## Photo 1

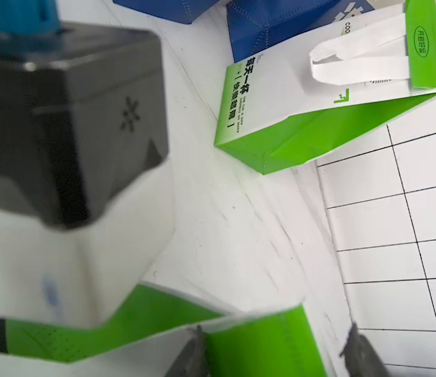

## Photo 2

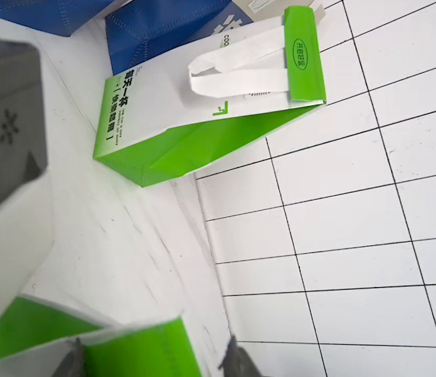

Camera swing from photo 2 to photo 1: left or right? left
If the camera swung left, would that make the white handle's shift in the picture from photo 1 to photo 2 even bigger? no
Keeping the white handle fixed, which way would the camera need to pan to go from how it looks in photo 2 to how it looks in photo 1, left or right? left
